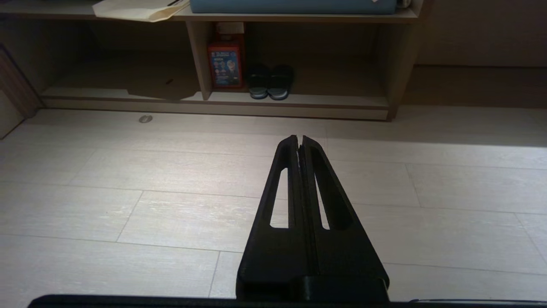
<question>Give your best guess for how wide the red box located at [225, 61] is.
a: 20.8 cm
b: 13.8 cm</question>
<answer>b: 13.8 cm</answer>
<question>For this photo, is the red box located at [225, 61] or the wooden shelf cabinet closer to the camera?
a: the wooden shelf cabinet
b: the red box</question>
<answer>b: the red box</answer>
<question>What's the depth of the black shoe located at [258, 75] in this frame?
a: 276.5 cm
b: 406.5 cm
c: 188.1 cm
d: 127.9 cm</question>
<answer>d: 127.9 cm</answer>
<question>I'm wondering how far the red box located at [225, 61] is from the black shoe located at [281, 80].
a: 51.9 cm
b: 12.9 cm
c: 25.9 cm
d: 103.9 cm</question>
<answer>c: 25.9 cm</answer>
